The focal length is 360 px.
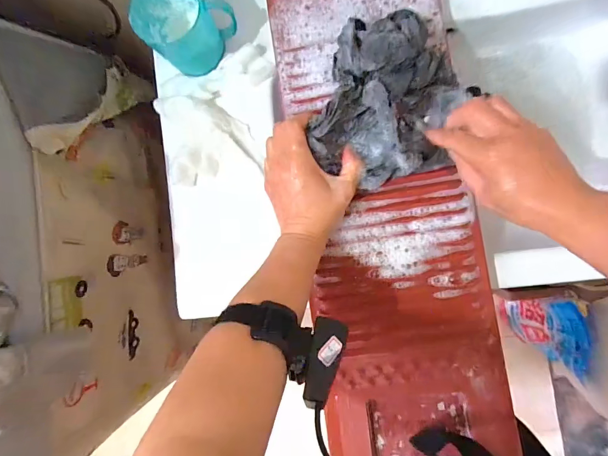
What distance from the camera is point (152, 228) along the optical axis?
0.604 meters

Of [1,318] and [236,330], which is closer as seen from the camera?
[236,330]

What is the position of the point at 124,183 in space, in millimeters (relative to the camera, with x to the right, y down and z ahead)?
(-274, -69, 551)

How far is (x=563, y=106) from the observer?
0.506m

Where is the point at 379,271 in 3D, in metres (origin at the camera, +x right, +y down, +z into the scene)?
(0.086, 0.049, 0.409)

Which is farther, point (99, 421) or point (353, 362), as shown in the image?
point (99, 421)

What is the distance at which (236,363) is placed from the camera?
25.8 cm

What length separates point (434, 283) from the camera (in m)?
0.400

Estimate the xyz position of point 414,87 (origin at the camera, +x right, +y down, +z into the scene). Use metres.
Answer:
(0.113, -0.143, 0.362)

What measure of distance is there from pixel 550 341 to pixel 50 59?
1.287m

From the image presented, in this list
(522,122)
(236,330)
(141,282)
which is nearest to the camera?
(236,330)

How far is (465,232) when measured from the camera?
397 millimetres

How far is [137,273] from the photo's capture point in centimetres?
56.5

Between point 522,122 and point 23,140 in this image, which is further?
point 23,140

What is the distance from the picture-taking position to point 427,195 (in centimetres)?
40.8

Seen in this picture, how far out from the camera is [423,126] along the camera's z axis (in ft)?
1.294

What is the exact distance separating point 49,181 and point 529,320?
120.5 centimetres

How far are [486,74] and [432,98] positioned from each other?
8.66 inches

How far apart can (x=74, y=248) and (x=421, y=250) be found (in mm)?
417

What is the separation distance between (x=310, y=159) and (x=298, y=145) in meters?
0.019

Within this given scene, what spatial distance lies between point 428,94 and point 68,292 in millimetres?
472

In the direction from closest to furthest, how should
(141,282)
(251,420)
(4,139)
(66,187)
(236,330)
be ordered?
(251,420), (236,330), (4,139), (66,187), (141,282)

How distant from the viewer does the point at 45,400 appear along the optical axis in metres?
0.398
